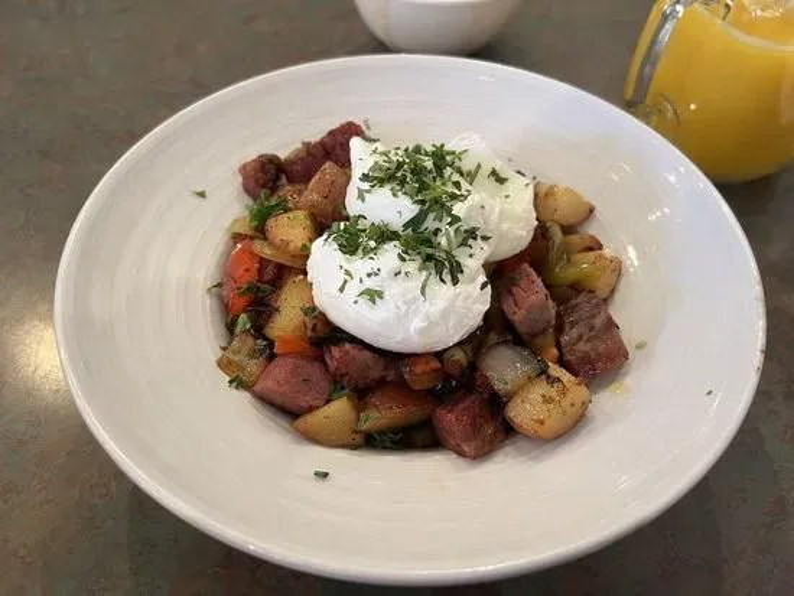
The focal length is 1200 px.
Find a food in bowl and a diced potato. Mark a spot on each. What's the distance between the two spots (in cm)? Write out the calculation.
Food in bowl: pixel (415, 295), depth ≈ 47.3 cm
Diced potato: pixel (549, 404), depth ≈ 46.6 cm
Difference across the image ≈ 6.7 cm
Depth difference = 47.3 - 46.6 = 0.7 cm
Straight-line distance = √(difference across the image² + depth difference²) = √(6.7² + 0.7²) = 6.7 cm
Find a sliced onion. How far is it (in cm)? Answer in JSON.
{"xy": [510, 367], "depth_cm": 48.4}
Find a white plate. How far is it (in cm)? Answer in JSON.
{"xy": [407, 494], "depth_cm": 44.1}
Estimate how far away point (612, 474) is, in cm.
44.3
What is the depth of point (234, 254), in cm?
51.7
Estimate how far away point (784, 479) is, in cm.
51.9
